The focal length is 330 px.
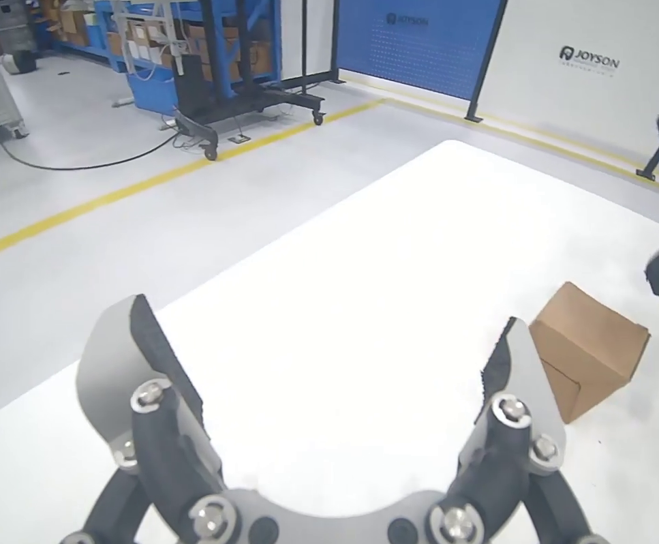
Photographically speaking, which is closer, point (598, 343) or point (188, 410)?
point (188, 410)

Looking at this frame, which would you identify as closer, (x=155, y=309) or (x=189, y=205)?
(x=155, y=309)

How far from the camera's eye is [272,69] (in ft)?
9.671

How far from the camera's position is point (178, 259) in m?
1.341

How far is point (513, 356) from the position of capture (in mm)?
94

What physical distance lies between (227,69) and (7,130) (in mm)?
1636

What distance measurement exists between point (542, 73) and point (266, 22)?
221.8 centimetres

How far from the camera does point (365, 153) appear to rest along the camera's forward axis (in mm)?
2271

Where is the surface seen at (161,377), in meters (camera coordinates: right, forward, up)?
(-0.045, 0.085, -0.028)

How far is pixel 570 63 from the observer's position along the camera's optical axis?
237.4cm

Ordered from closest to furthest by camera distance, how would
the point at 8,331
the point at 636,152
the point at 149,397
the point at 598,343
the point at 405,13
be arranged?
the point at 149,397
the point at 598,343
the point at 8,331
the point at 636,152
the point at 405,13

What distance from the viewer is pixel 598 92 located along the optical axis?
2.348 meters

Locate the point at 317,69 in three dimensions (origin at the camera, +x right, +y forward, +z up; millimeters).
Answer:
(-123, 3442, 2036)

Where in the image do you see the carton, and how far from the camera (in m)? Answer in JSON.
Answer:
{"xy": [591, 358], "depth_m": 0.245}

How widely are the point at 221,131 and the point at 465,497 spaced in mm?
2668

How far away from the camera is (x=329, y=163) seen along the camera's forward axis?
2.103 metres

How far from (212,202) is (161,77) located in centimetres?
146.0

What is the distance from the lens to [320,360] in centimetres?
31.2
